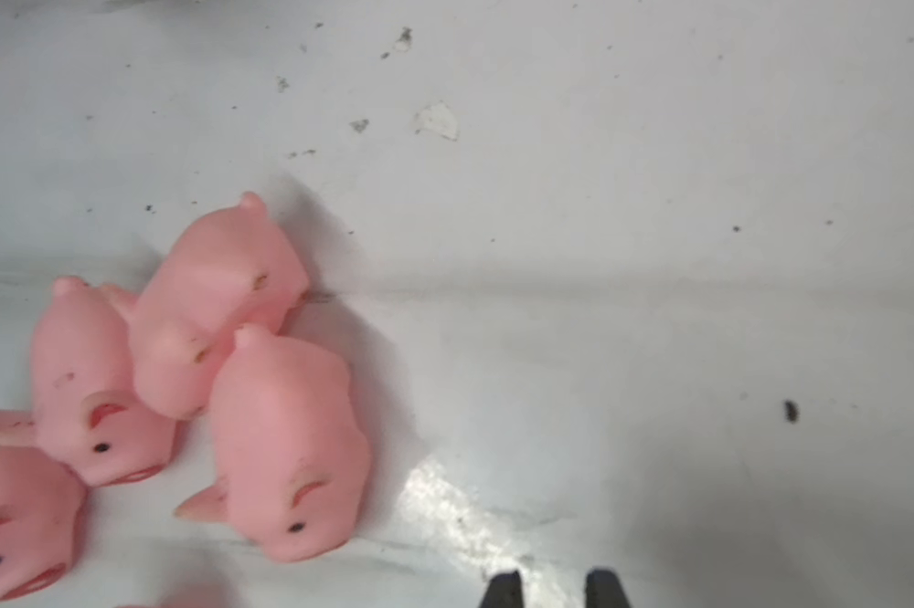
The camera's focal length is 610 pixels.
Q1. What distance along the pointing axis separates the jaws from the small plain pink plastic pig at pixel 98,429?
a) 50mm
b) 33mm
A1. a

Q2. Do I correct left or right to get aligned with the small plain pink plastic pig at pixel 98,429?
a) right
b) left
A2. b

